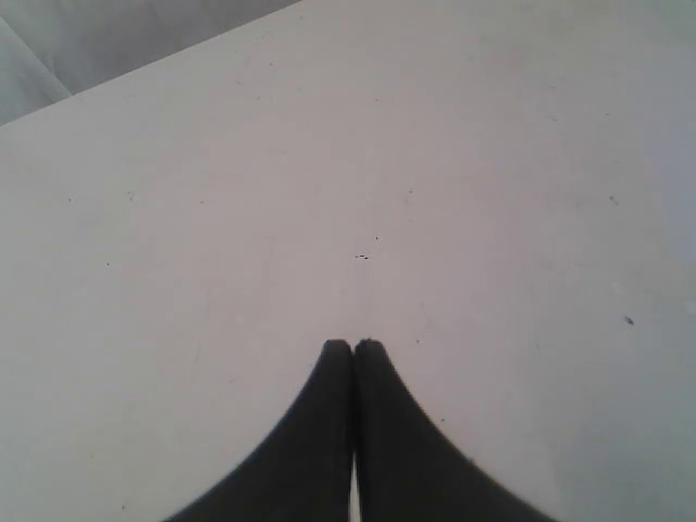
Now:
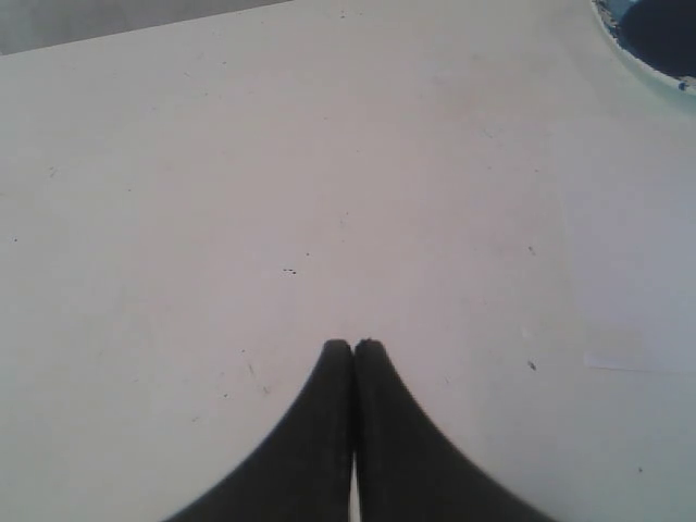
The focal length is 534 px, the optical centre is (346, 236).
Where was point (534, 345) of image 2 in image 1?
[627, 300]
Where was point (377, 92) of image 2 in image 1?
[426, 64]
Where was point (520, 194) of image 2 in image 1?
[591, 143]
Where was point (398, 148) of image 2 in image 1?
[454, 117]
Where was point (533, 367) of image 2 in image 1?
[630, 321]
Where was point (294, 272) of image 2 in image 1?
[365, 257]
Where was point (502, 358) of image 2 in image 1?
[593, 317]
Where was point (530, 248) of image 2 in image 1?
[609, 199]
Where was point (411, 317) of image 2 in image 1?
[490, 286]
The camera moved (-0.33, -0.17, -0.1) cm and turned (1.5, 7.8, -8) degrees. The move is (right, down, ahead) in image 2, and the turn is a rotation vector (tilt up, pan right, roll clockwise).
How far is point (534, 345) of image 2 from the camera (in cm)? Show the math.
Same point in image 1: (627, 300)
Lens distortion: small
Without the rotation = (627, 300) rotated by (-1.5, -7.8, 8) degrees = (529, 342)
Parallax in x = 529 - 534 = -5 px, too small to triangulate
Depth ≈ 26.5 cm
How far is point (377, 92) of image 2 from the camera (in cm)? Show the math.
Same point in image 1: (426, 64)
Lens distortion: small
Without the rotation = (426, 64) rotated by (-1.5, -7.8, 8) degrees = (374, 89)
Parallax in x = 374 - 377 = -3 px, too small to triangulate
Depth ≈ 47.2 cm
